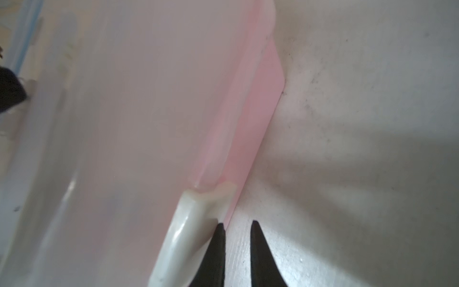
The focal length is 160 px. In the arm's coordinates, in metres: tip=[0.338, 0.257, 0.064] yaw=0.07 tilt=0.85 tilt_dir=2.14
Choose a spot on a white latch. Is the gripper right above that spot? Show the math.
White latch: at (183, 223)
Where the gripper would land: (261, 218)
Error right in the image ≈ -0.005 m
Error up in the image ≈ 0.009 m (as if seen from straight overhead; perspective puts the point's pixel below the landing spot)
Image right, in the arm's axes = (cos(yaw), sin(yaw)) = (cos(0.07), sin(0.07)) = (0.998, 0.070)
Image up, in the arm's axes = (-sin(yaw), cos(yaw)) = (-0.070, 0.998)
Move = error right × image right + error up × image up = -0.005 × (0.998, 0.070) + 0.009 × (-0.070, 0.998) = (-0.006, 0.009) m
Goal = tip + move = (0.338, 0.257) + (-0.006, 0.009) = (0.332, 0.266) m
Distance to move = √((-0.006)² + 0.009²) = 0.011 m
Lined up (within 0.02 m)? 0.011 < 0.02, so yes
